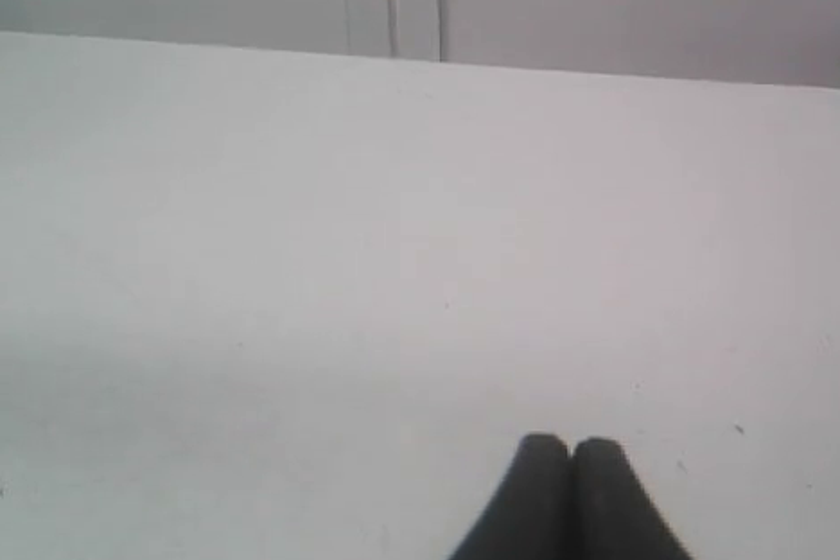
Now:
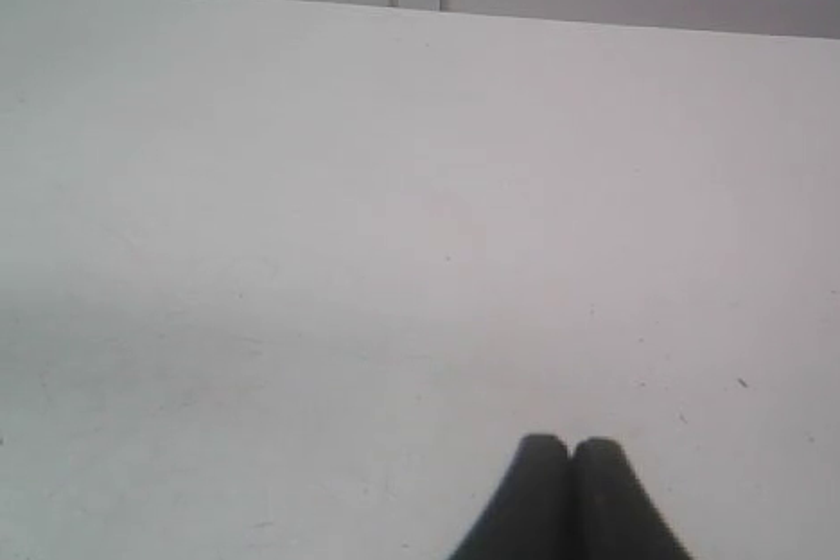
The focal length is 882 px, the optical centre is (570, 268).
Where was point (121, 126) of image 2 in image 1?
[125, 176]
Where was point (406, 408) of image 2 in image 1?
[404, 456]
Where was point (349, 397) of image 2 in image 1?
[347, 446]
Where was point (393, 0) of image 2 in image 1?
[394, 52]
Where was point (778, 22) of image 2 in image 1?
[772, 70]
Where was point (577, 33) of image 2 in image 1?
[574, 82]
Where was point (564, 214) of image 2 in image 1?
[562, 261]
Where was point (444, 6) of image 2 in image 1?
[444, 57]
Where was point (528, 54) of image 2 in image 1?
[527, 103]
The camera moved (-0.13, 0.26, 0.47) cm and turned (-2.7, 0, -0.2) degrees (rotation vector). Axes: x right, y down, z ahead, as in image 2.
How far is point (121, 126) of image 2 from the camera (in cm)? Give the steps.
In image 1: (125, 176)
Lens distortion: small
Without the rotation = (125, 176) rotated by (2.7, 0, 0.2) degrees = (123, 132)
Shift in y = 132 - 126 = 6 px, too small to triangulate
Depth ≈ 53.9 cm
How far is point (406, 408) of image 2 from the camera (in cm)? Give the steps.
In image 1: (404, 456)
Lens distortion: small
Without the rotation = (404, 456) rotated by (2.7, 0, 0.2) degrees = (405, 412)
Shift in y = 412 - 408 = 4 px, too small to triangulate
Depth ≈ 35.8 cm
